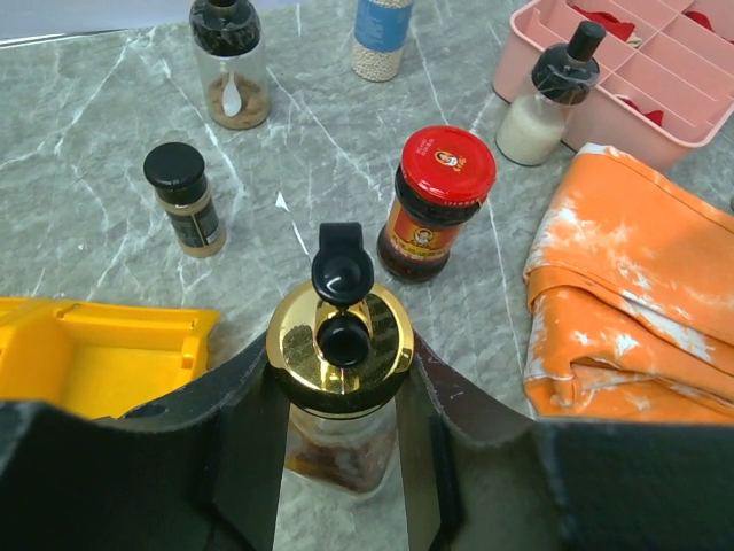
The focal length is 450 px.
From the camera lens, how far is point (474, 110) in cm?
52.4

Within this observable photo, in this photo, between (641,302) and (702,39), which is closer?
(641,302)

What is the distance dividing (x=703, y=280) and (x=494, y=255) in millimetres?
191

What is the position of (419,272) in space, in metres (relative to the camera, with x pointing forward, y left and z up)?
(0.389, -0.046, 0.005)

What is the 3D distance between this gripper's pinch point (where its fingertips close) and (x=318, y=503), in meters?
0.228

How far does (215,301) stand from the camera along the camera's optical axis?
0.381 metres

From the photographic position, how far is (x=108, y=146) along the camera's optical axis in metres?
0.438

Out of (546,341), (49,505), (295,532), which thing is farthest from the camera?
(546,341)

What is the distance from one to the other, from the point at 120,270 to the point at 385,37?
0.352m

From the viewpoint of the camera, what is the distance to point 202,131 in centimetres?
46.0

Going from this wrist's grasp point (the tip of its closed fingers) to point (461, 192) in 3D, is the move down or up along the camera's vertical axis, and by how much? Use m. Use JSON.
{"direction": "up", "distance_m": 0.074}

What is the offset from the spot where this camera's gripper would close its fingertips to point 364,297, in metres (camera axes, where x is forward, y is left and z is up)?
(-0.040, -0.006, 0.013)

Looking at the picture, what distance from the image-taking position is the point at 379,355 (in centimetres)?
11.4

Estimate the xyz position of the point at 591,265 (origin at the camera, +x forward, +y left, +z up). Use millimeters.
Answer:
(395, -200, 11)

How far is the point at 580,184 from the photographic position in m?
0.434

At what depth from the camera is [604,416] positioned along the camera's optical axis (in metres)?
0.368

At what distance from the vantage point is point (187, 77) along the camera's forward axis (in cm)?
49.2

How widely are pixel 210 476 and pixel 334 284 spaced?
0.167 ft

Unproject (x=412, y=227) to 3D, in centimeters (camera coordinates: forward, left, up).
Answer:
(33.7, -3.5, 3.8)

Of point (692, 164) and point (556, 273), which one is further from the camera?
point (692, 164)

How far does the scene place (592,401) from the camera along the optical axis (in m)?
0.370

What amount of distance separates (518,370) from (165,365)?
292 mm

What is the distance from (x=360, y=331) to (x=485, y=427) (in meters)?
0.047

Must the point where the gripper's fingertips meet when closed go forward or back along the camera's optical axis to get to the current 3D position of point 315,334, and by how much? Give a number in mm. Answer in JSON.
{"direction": "back", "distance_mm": 37}

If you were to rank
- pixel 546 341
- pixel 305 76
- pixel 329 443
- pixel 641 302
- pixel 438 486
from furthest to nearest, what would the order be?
pixel 305 76 → pixel 641 302 → pixel 546 341 → pixel 329 443 → pixel 438 486

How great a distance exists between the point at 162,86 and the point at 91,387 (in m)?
0.324

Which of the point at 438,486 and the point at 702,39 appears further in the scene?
the point at 702,39
